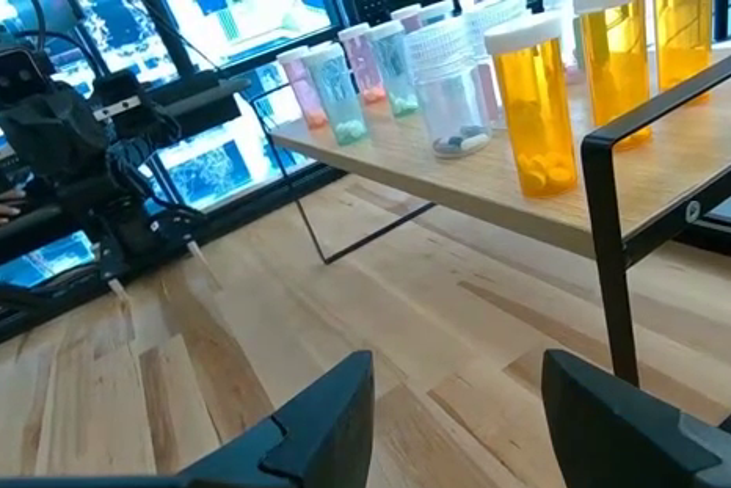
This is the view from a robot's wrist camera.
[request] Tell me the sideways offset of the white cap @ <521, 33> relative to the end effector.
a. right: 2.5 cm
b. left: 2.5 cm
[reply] a. right: 2.5 cm
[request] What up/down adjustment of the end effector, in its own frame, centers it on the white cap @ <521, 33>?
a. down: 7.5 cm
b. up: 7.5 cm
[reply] b. up: 7.5 cm
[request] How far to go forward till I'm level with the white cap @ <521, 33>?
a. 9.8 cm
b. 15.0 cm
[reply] a. 9.8 cm
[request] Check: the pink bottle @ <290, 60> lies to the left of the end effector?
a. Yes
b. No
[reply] a. Yes
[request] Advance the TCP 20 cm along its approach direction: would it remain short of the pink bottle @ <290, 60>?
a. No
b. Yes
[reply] b. Yes
